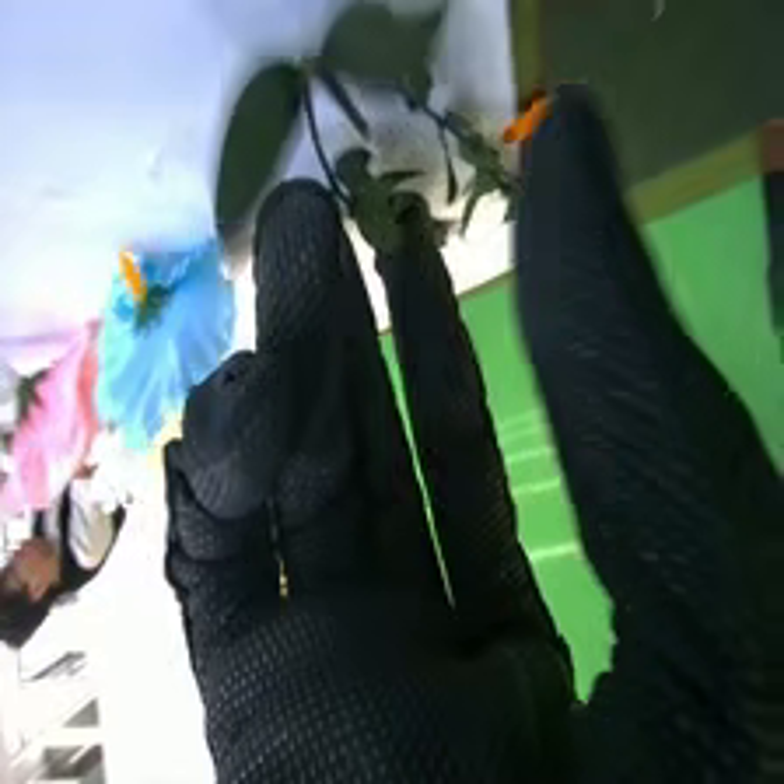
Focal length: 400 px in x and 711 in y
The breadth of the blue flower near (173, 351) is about 1.5 in.
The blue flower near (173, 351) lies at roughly 4.4 in from the camera.
